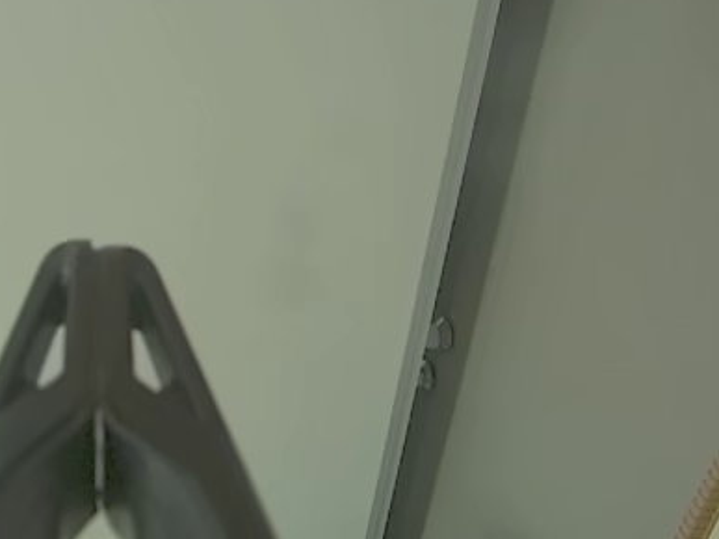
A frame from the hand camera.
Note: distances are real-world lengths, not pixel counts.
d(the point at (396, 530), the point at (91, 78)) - 69.3 cm.
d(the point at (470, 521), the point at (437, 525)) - 7.7 cm.
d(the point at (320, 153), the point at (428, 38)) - 13.2 cm.
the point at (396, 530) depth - 117.4 cm.
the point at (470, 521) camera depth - 104.4 cm.
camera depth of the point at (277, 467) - 99.5 cm.
